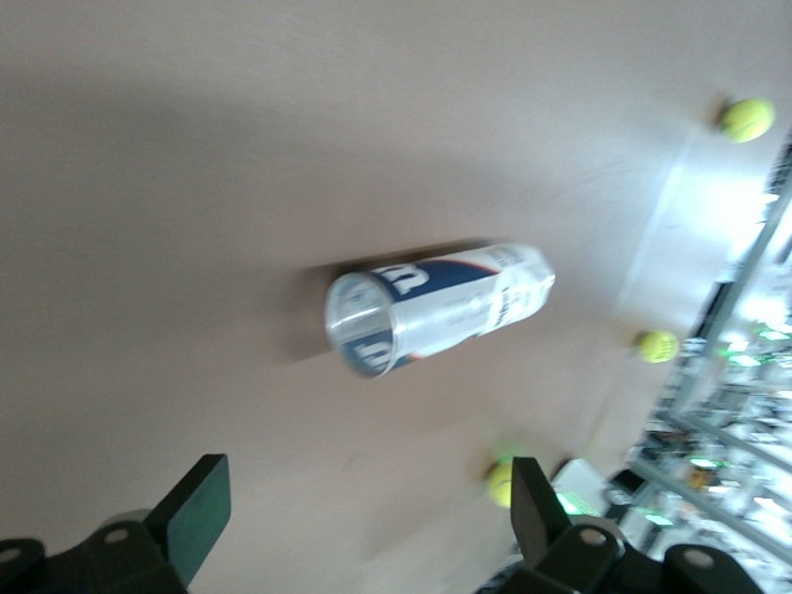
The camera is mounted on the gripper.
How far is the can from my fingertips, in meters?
about 0.192 m

